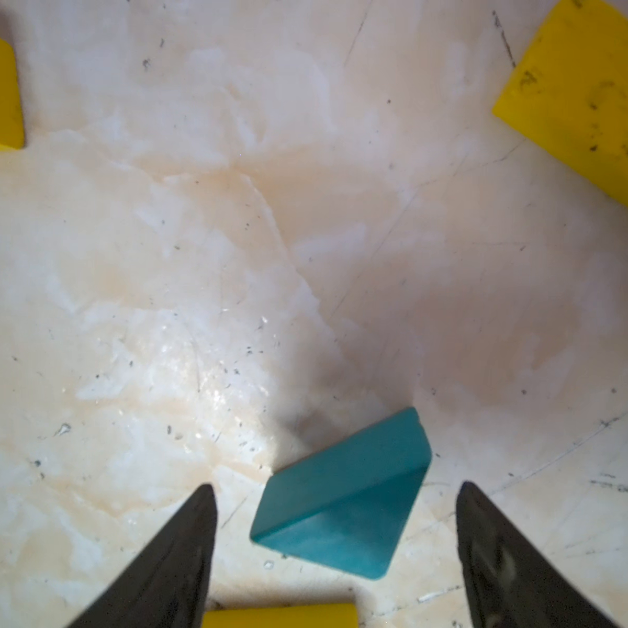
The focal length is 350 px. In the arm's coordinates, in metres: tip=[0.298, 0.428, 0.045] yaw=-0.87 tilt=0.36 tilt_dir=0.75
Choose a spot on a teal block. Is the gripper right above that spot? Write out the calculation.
Teal block: pixel (337, 502)
Going straight down, the gripper lands at: (333, 479)
Offset right in the image ≈ 0.001 m
Offset up in the image ≈ -0.003 m
Image right, in the arm's axes = (cos(yaw), sin(yaw)) = (cos(-0.87), sin(-0.87)) = (0.645, -0.764)
Image up, in the arm's axes = (-sin(yaw), cos(yaw)) = (0.764, 0.645)
Move = offset right * image right + offset up * image up = 0.001 * (0.645, -0.764) + (-0.003) * (0.764, 0.645) = (-0.002, -0.003) m
Goal = tip + move = (0.298, 0.428) + (-0.002, -0.003) = (0.296, 0.425) m
Length of the move = sqrt((-0.002)^2 + (-0.003)^2) = 0.004 m
Lined up (within 0.02 m)? 0.004 < 0.02, so yes
